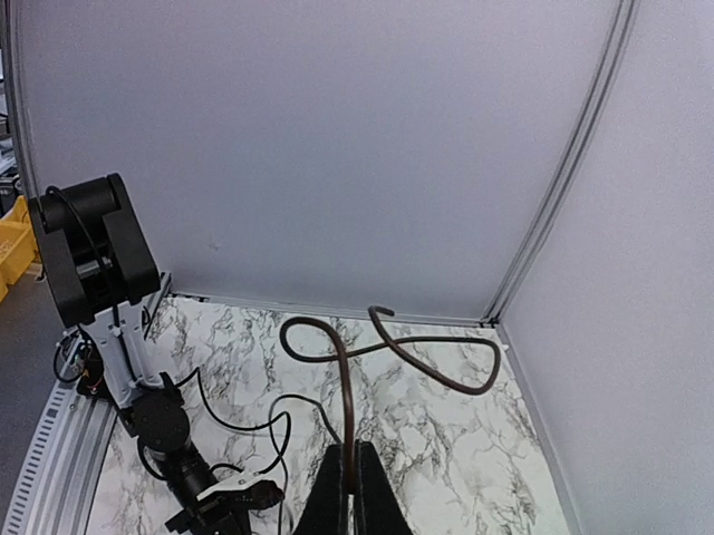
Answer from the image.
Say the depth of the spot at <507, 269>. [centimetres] 80 centimetres
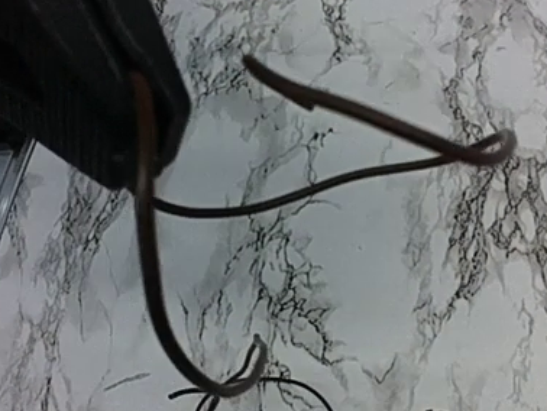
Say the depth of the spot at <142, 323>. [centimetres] 27 centimetres
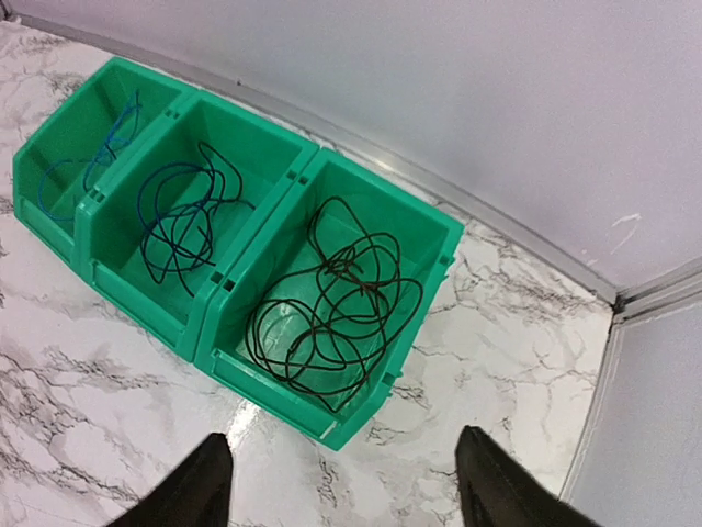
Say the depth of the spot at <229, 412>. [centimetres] 27 centimetres
